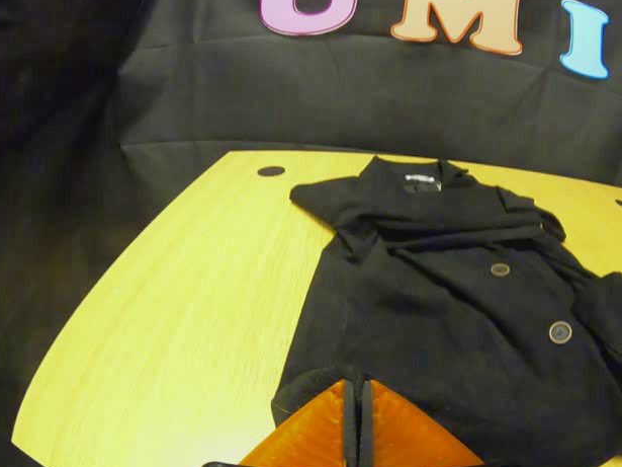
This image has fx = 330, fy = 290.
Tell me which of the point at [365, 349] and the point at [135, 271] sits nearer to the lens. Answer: The point at [365, 349]
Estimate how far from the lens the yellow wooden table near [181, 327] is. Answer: 24.6 cm
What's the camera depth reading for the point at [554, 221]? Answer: 33.6 cm
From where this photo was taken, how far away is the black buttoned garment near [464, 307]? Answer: 24.2 cm
